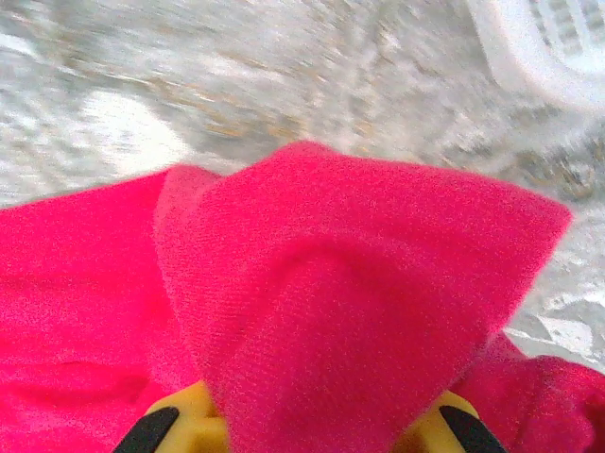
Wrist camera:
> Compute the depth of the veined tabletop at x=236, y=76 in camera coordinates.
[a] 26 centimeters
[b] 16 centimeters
a
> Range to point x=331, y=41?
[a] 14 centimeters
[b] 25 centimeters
b
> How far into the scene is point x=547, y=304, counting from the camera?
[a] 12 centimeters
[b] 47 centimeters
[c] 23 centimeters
c
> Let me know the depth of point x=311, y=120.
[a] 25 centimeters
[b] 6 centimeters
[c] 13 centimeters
a
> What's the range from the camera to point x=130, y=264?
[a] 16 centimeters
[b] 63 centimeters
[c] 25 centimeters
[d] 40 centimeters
c
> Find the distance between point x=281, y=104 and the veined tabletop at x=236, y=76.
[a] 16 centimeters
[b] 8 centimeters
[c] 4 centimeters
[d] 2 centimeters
c
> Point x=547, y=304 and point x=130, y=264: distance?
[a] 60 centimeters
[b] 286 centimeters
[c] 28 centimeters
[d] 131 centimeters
c
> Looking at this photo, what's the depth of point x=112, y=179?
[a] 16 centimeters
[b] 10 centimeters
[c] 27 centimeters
c
